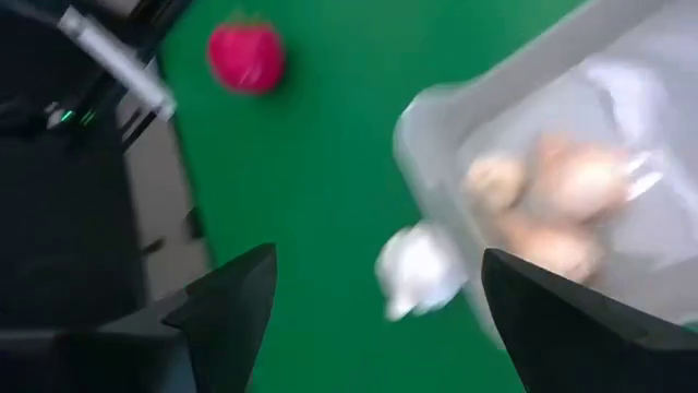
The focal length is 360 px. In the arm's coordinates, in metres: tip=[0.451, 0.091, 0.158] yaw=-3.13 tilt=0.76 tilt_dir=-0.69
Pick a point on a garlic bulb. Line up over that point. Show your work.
Garlic bulb: at (495, 179)
Spot straight below the gripper: (503, 246)
Gap right in the picture ≈ 0.002 m
Gap up in the picture ≈ 0.042 m
Picture right, in the arm's axes = (cos(yaw), sin(yaw)) = (cos(-3.13), sin(-3.13)) = (-1.000, -0.012)
Picture up, in the arm's axes = (-sin(yaw), cos(yaw)) = (0.012, -1.000)
Move = gap right × picture right + gap up × picture up = 0.002 × (-1.000, -0.012) + 0.042 × (0.012, -1.000) = (-0.001, -0.042) m
New position = tip + move = (0.451, 0.091) + (-0.001, -0.042) = (0.450, 0.049) m
Distance to move = √((-0.001)² + (-0.042)²) = 0.042 m
Lined up already (within 0.02 m)? 0.042 ≥ 0.02, so no
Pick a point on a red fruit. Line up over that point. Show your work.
Red fruit: at (245, 48)
Spot straight below the gripper: (503, 246)
Gap right in the picture ≈ -0.187 m
Gap up in the picture ≈ 0.168 m
Picture right, in the arm's axes = (cos(yaw), sin(yaw)) = (cos(-3.13), sin(-3.13)) = (-1.000, -0.012)
Picture up, in the arm's axes = (-sin(yaw), cos(yaw)) = (0.012, -1.000)
Move = gap right × picture right + gap up × picture up = -0.187 × (-1.000, -0.012) + 0.168 × (0.012, -1.000) = (0.189, -0.166) m
New position = tip + move = (0.451, 0.091) + (0.189, -0.166) = (0.640, -0.075) m
Distance to move = √(0.189² + (-0.166)²) = 0.252 m
Lined up already (within 0.02 m)? 0.252 ≥ 0.02, so no
